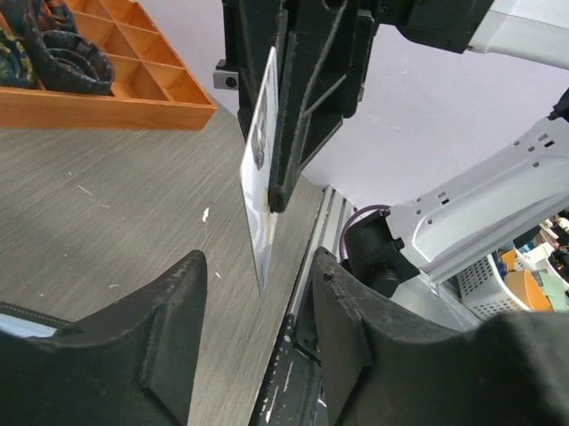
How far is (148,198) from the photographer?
0.445 metres

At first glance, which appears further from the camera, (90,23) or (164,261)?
(90,23)

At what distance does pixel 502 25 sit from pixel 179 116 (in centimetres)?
41.1

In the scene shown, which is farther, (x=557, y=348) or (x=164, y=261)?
(x=164, y=261)

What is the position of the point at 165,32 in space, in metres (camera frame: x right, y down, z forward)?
(-0.213, -0.323, 0.675)

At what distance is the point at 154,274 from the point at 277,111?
294 mm

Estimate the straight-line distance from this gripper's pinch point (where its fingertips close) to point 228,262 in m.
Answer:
0.325

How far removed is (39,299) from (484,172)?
43.1 cm

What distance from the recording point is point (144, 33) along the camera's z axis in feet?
1.964

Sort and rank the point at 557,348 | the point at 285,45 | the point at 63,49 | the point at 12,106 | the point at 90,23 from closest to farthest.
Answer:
the point at 557,348 < the point at 285,45 < the point at 12,106 < the point at 63,49 < the point at 90,23

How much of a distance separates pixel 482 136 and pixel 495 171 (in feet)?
1.029

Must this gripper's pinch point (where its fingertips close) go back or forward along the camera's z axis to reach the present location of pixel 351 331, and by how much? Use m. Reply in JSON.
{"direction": "back", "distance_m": 0.071}

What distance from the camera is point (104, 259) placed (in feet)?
1.174

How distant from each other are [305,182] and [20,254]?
507 millimetres

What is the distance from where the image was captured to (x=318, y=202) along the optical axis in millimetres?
719

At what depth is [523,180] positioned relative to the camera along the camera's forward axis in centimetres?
38.1

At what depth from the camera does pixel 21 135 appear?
15.04 inches

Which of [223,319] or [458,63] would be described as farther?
[458,63]

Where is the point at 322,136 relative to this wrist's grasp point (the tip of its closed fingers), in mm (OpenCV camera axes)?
(28, -55, 35)

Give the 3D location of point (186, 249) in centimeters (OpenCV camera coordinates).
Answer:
(-11.3, 4.2, 43.4)

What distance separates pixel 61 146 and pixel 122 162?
6.8 centimetres

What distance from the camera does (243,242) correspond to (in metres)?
0.509

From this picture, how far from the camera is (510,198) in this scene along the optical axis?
393 millimetres

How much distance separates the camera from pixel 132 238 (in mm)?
395

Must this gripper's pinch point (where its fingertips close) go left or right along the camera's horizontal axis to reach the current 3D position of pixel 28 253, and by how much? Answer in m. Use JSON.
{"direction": "left", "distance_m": 0.208}

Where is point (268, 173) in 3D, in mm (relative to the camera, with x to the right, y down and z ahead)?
(-6, -14, 136)

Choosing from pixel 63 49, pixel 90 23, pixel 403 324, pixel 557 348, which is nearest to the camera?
pixel 557 348
